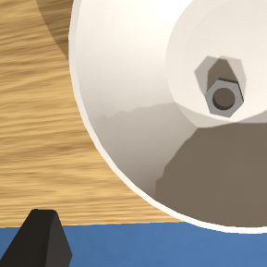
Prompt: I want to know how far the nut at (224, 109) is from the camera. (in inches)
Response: 6.1in

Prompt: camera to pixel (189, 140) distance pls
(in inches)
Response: 6.6in

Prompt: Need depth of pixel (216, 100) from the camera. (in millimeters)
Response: 161mm

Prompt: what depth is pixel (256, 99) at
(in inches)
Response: 6.1in

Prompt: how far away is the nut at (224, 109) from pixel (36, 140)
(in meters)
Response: 0.113m

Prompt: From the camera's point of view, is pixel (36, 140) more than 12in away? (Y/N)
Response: N

